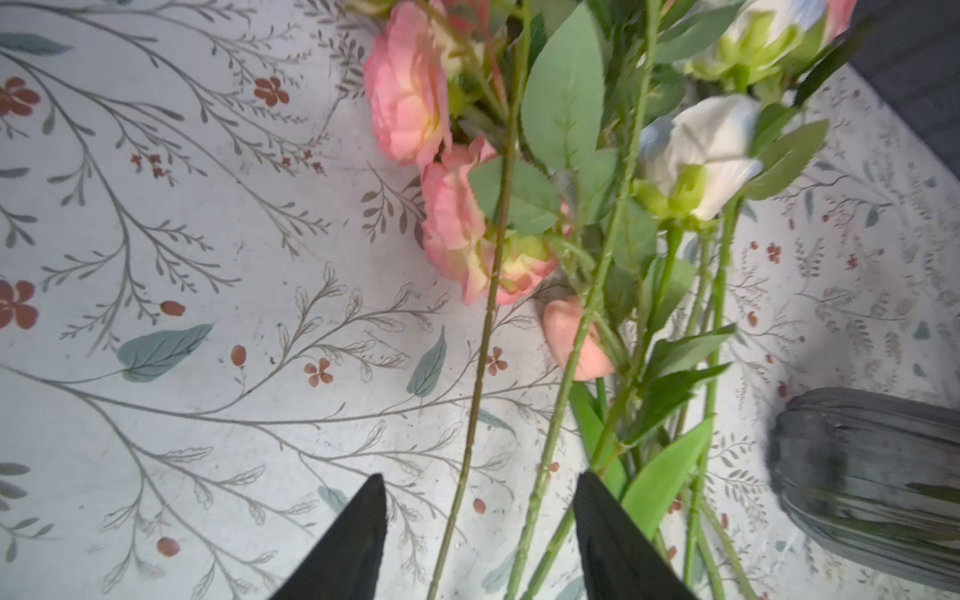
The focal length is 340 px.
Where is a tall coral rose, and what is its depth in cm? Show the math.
Pixel: (405, 78)
Edge pixels: (367, 93), (446, 77)
Size in the image = sqrt((446 - 367)^2 + (93 - 77)^2) = 81 px
Actual size: about 3.1 cm
Depth = focal length * actual size / size in the image = 340 * 3.1 / 81 = 13.0 cm
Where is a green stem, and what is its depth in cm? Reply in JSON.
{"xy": [595, 296], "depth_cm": 14.7}
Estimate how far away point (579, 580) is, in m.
0.186
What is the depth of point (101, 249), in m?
0.134
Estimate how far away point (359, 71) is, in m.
0.176
